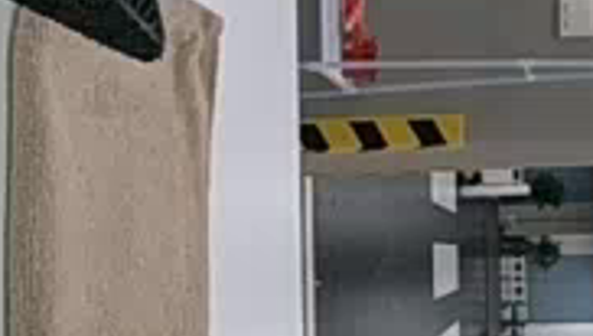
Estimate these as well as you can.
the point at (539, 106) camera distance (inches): 81.3
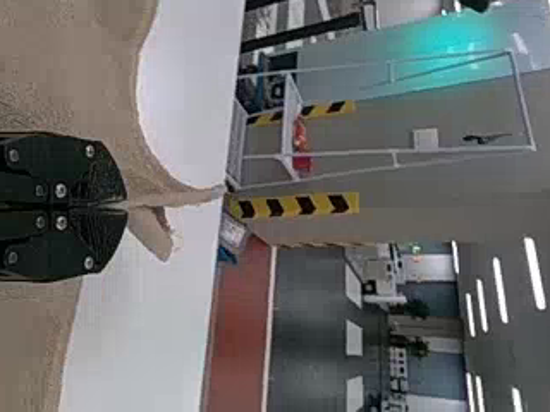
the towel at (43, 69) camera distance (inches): 9.8
